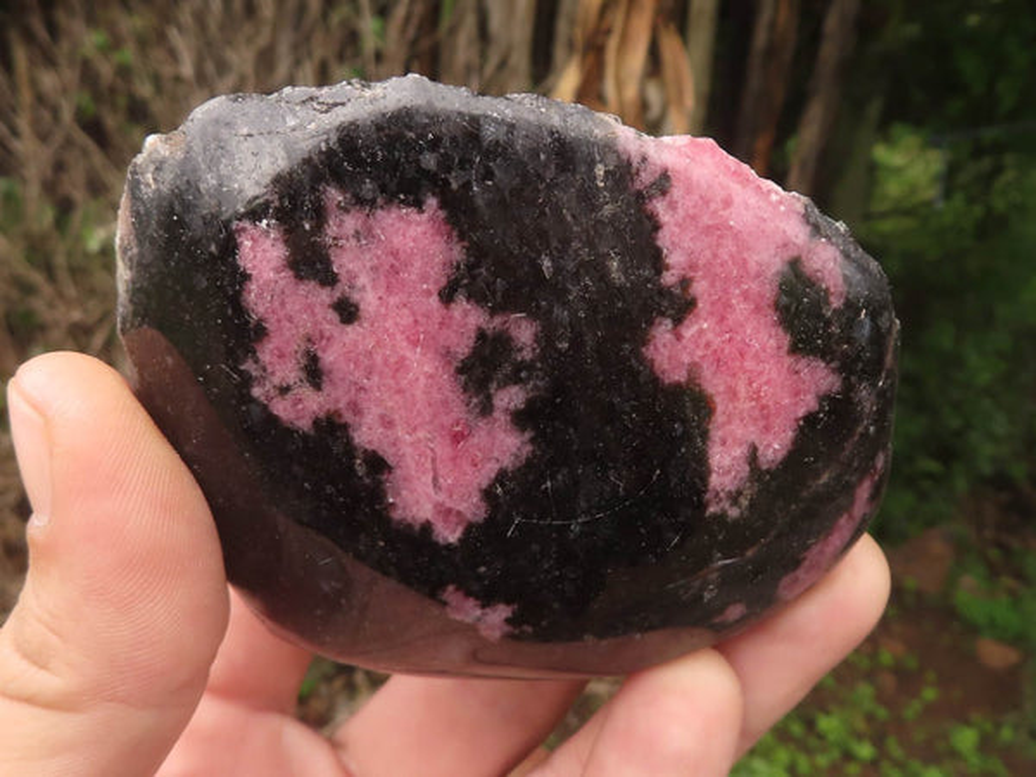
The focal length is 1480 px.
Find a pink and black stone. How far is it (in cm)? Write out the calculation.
Position in the image: (499, 373)
Opposite edges: (120, 270), (886, 470)
Size in pixels = √((886 − 120)² + (470 − 270)²) = 792 px
Real size ≈ 9.2 cm
Distance from the camera = focal length × real size ÷ size in pixels = 1480 × 9.2 ÷ 792 = 17.2 cm
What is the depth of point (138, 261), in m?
0.166
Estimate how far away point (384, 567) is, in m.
0.175
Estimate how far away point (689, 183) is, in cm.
17.0
